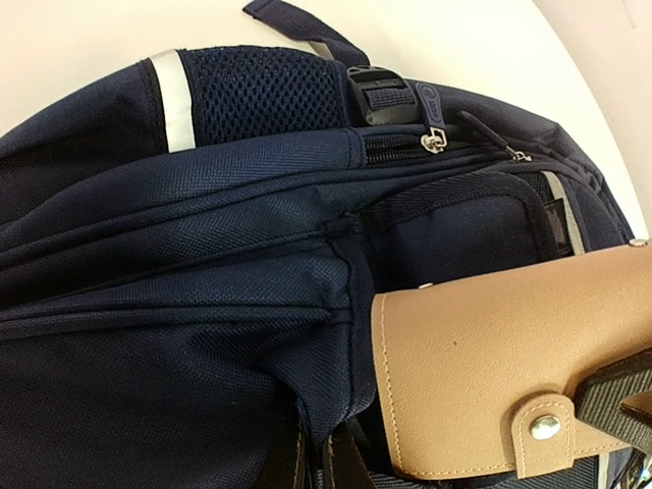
Q: How far from the camera would you say the point at (605,293) is? Spell it out.
A: Three inches
Q: What depth would a depth sensor at the camera report for the point at (184,116)? Spell it out.
A: Four inches
Q: What's the z-distance of the point at (231,70) from the camera? Spell it out.
A: Four inches
Q: what is distance between the point at (368,192) and the point at (310,72)
Spell it out.
A: Two inches
Q: Give the depth of the point at (452,347) relative to the camera. Spell it out.
A: Four inches
Q: Does the point at (368,192) lie farther from the camera than the point at (557,403)?
A: Yes
Q: What distance separates the point at (310,72) from the camera? Spell it out.
A: Five inches
